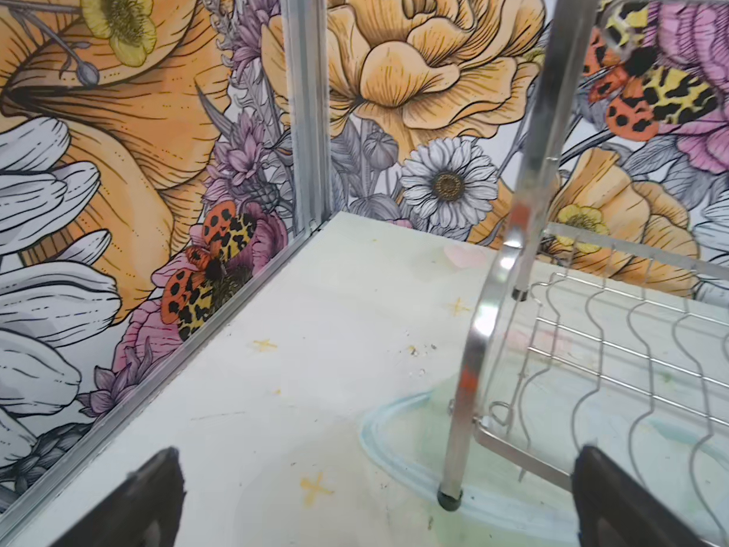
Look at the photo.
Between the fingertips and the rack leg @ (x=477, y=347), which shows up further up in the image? The rack leg @ (x=477, y=347) is further up in the image.
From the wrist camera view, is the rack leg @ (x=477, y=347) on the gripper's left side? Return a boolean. false
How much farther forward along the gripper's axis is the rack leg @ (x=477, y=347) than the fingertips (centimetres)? About 10.4 cm along the axis.
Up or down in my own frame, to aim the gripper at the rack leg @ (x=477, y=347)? Move the gripper down.
